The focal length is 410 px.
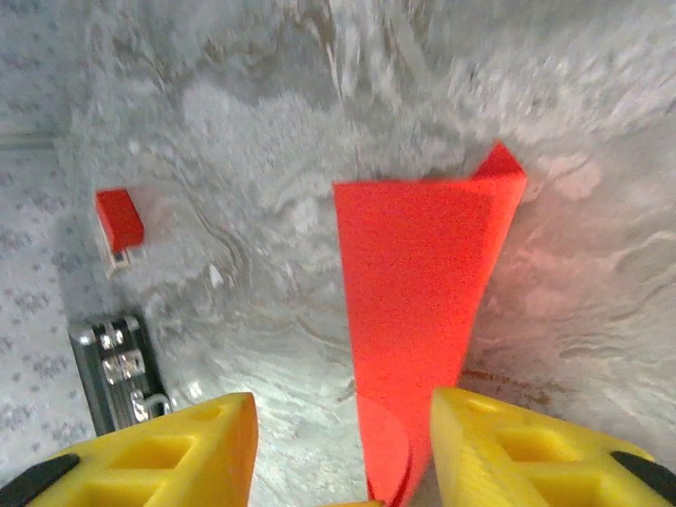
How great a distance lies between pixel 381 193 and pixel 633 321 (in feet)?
0.29

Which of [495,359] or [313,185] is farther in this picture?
[313,185]

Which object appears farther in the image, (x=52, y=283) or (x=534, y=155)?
(x=52, y=283)

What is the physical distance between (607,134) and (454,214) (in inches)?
1.87

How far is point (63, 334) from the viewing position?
2.334ft

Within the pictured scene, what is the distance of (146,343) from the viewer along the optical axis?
52.9 cm

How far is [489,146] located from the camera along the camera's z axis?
0.413ft

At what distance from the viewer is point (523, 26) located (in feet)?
0.36

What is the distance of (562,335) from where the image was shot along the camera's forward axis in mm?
122

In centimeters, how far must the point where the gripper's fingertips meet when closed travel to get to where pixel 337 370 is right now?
12.4

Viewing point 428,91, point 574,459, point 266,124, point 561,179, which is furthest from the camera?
point 266,124

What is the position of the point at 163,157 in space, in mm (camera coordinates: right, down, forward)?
(-146, -80, 340)

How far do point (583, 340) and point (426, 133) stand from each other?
0.267 feet

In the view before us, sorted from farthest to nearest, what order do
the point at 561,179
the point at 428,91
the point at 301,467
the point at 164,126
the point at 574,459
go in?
the point at 164,126 > the point at 301,467 > the point at 428,91 > the point at 561,179 > the point at 574,459

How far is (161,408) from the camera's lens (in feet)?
1.65

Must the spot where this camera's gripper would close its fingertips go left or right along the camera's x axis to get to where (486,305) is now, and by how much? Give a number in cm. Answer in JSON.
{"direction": "right", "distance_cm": 4.9}

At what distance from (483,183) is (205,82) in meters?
0.20

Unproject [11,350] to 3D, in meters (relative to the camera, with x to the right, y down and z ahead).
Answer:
(-0.536, 0.157, 0.667)

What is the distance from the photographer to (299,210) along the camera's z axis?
209mm

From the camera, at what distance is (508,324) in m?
0.13

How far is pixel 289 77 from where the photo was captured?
7.54 inches

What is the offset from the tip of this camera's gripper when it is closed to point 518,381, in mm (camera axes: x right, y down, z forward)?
(58, 7, 43)

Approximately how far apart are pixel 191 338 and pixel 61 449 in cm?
48.5

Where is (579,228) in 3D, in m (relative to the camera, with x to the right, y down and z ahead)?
(0.065, -0.007, 0.112)

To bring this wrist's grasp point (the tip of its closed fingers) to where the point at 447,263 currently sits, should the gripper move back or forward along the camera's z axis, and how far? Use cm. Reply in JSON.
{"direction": "forward", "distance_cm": 4.9}

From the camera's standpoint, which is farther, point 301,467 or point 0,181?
point 0,181

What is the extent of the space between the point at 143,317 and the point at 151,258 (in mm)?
125
